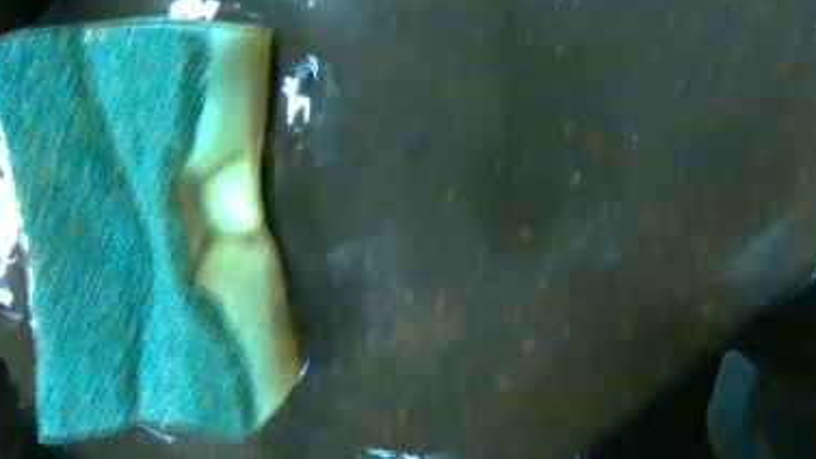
**Can you see if the green sponge at (128, 98) is left of the fingertips? (yes/no)**
yes

**Along the direction of approach, how far does the green sponge at (128, 98) lie ahead of the tips? [cm]**
around 6.1 cm

